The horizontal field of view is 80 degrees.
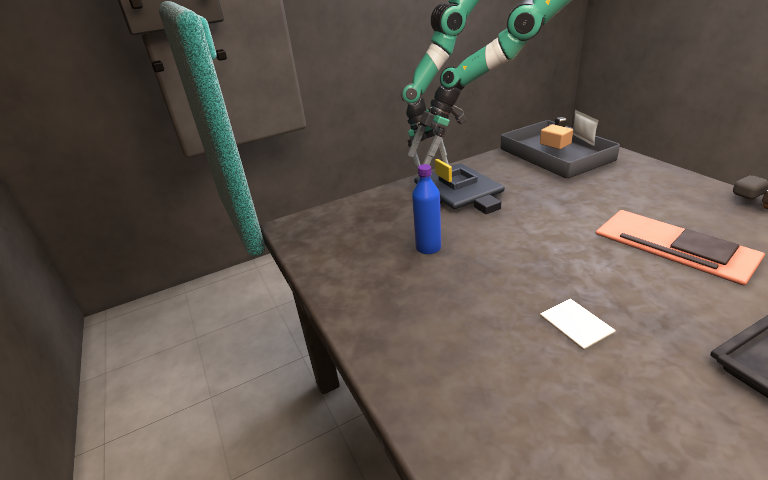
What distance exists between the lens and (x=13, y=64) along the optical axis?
180.4 cm

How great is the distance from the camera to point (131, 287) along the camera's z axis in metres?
2.430

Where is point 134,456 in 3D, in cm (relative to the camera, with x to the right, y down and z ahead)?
(-91.5, 79.4, 167.5)

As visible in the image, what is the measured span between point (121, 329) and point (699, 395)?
2.383 m

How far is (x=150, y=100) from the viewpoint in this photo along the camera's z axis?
6.824 feet

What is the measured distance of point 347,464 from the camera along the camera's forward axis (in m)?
1.571

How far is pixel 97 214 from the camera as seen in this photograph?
7.190 ft

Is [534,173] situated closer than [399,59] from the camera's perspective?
Yes

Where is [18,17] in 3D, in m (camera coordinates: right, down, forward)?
(-1.401, -0.853, 1.750)

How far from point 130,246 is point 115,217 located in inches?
6.84

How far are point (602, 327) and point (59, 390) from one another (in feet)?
6.387

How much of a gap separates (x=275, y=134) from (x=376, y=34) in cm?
85.2

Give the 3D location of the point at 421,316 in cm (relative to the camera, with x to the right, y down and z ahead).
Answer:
(8.4, 17.1, 102.3)

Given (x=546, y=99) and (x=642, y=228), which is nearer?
(x=642, y=228)

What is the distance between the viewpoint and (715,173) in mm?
2627

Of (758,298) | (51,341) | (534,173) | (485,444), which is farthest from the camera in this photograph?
(51,341)

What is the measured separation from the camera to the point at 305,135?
250.0 cm

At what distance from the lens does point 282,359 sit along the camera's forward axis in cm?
200.6

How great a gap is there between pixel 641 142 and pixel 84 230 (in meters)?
3.269

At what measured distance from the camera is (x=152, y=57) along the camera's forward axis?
1706mm

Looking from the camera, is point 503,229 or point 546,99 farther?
point 546,99

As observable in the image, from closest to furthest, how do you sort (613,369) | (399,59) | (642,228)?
(613,369)
(642,228)
(399,59)

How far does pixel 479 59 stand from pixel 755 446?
101.4 cm
